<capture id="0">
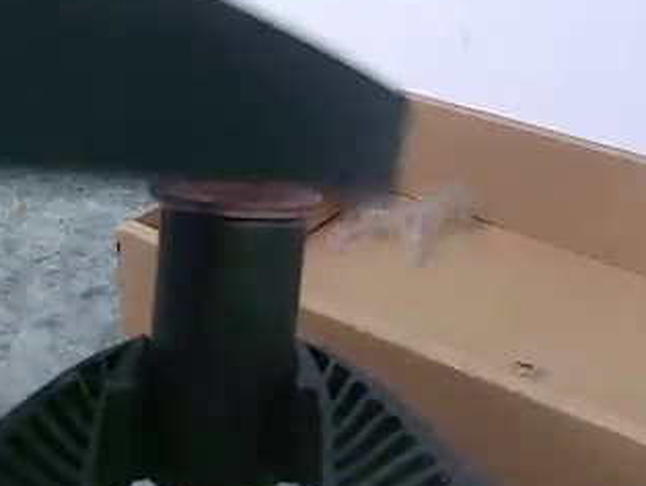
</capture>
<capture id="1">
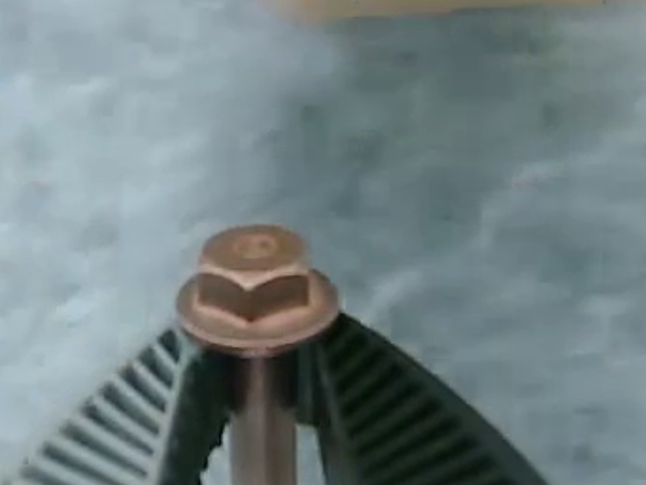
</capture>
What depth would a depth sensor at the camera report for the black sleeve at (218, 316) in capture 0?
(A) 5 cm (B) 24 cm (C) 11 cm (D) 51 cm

(C) 11 cm

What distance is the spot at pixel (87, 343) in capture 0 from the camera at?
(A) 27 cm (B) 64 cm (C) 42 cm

(A) 27 cm

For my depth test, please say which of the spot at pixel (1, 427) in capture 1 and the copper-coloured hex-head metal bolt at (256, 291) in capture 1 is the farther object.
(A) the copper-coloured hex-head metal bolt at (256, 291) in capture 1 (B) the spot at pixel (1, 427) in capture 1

(B) the spot at pixel (1, 427) in capture 1

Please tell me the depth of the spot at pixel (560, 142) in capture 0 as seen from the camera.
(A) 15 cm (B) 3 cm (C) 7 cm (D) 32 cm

(D) 32 cm

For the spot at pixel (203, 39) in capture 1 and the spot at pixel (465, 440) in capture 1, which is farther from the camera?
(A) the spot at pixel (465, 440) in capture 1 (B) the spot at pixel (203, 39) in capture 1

(B) the spot at pixel (203, 39) in capture 1

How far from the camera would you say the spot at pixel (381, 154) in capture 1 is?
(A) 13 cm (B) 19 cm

(B) 19 cm

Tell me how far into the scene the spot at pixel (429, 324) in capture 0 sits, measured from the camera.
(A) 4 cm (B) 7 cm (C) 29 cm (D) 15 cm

(C) 29 cm

